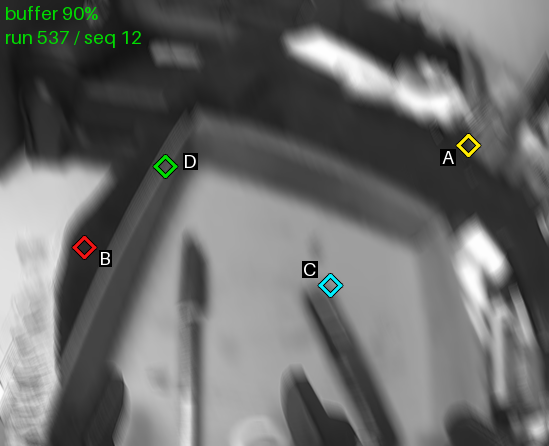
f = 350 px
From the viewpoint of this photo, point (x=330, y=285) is 20.7 centimeters away.
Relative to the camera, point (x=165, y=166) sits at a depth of 18.2 centimeters.
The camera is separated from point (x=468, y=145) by 58.1 centimeters.
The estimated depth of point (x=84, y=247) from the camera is 17.0 centimeters.
